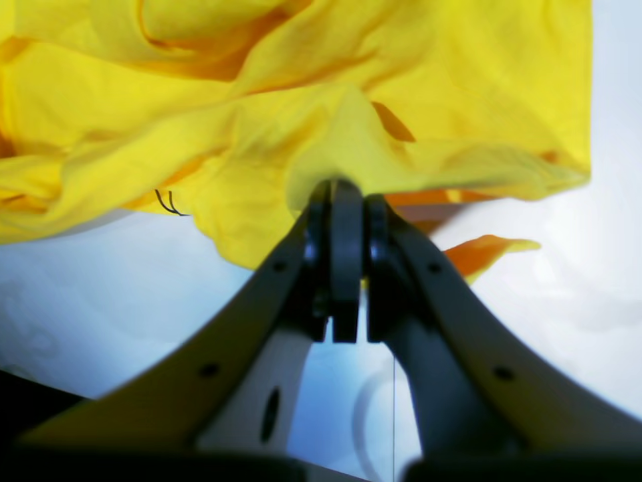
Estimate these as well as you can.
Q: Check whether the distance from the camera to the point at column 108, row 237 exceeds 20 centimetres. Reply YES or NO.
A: YES
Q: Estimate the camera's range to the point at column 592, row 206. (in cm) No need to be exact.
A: approximately 17 centimetres
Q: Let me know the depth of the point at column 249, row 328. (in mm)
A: approximately 69 millimetres
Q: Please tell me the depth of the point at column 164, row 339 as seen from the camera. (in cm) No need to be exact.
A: approximately 35 centimetres
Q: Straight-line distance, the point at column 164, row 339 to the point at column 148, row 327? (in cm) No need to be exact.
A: approximately 2 centimetres
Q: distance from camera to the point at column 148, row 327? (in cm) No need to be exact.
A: approximately 35 centimetres
